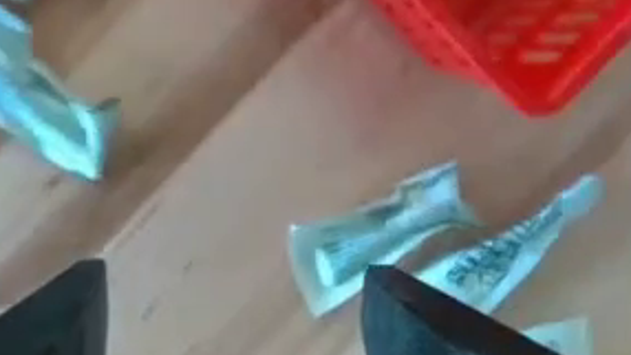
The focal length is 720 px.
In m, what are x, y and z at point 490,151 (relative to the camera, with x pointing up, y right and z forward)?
(0.008, 0.054, 0.242)

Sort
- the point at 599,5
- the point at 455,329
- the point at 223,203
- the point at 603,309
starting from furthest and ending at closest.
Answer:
the point at 603,309
the point at 223,203
the point at 599,5
the point at 455,329

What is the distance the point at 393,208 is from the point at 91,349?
0.146 m

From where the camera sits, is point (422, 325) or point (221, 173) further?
point (221, 173)

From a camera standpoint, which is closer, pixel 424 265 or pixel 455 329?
pixel 455 329

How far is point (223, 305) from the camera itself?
225 mm

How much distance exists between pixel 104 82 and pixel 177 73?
23mm

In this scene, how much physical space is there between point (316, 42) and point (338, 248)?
0.064 metres

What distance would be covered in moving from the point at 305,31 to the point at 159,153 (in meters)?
0.059

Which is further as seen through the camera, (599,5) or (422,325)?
(599,5)

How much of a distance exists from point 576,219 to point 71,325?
0.201m

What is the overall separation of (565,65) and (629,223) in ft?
0.286

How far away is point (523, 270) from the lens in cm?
23.7

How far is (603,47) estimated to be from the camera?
0.609 ft

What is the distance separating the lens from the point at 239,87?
0.222 m

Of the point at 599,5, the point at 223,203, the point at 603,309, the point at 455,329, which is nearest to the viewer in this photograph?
the point at 455,329

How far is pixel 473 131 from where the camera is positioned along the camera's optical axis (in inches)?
9.45

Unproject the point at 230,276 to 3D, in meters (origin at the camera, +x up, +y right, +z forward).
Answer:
(-0.031, -0.027, 0.225)

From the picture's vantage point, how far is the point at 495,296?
239 mm

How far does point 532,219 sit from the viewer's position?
23.3cm

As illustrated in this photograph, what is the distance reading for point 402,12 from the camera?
202 millimetres

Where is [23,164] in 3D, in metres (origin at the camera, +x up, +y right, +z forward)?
(0.004, -0.090, 0.208)

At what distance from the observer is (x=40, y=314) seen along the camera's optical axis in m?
0.082
